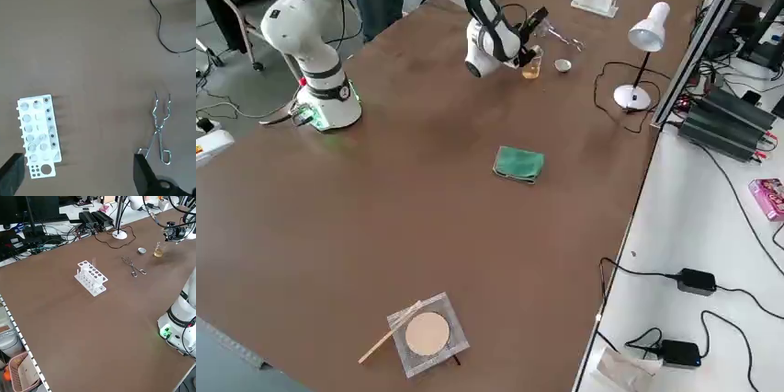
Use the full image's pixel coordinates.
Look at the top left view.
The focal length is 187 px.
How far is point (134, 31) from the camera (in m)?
0.56
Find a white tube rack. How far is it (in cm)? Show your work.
Pixel: (38, 133)
Edges: (33, 96), (46, 177)
Span in pixels = √((46 − 33)² + (177 − 96)²) = 82 px
Physical span ≈ 22.8 cm
Depth = focal length × physical span / span in pixels = 187 × 22.8 / 82 = 52.0 cm
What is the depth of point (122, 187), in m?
0.61
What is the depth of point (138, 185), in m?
0.12
